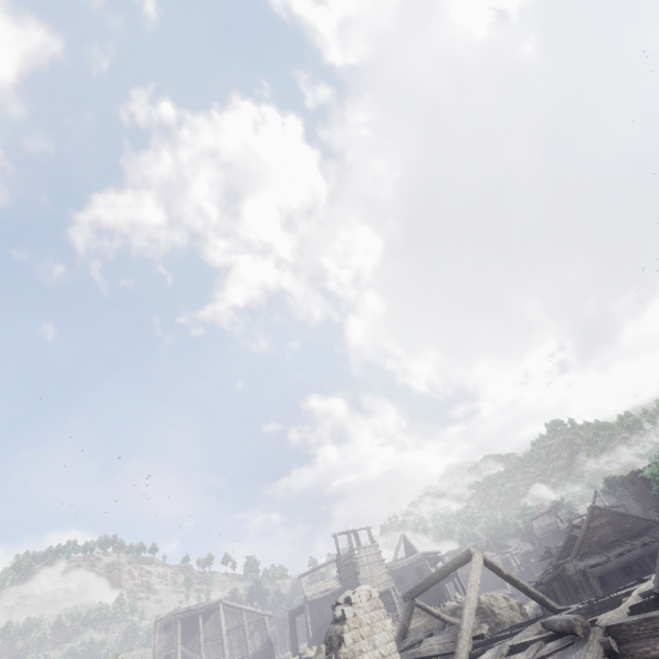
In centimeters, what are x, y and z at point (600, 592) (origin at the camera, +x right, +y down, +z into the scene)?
(2078, 1991, 2900)

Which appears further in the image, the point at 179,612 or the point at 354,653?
the point at 179,612

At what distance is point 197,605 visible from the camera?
152 ft

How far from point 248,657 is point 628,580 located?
4015cm

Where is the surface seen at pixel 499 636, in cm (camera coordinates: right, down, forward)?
(772, 1373, 1748)

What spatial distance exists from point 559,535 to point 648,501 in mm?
16258

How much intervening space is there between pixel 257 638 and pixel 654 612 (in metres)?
50.4

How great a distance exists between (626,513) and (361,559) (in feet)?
79.2

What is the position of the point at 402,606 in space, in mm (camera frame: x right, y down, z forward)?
(7912, 28951, 41241)

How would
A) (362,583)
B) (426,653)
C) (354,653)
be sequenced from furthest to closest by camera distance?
1. (362,583)
2. (426,653)
3. (354,653)

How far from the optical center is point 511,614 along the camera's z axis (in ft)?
114

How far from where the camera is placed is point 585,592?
3209 centimetres

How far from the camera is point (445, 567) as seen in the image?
17.9m

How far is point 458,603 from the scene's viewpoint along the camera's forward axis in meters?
35.7

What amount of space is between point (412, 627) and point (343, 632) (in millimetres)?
8719

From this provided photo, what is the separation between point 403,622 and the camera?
1794cm

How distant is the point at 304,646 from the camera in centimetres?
5491

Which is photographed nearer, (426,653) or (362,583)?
(426,653)

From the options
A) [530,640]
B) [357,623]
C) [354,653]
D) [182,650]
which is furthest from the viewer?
[182,650]

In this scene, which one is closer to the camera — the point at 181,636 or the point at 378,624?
the point at 378,624

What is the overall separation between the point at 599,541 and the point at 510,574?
2325cm

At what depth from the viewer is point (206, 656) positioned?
45407 millimetres

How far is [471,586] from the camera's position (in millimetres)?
15218
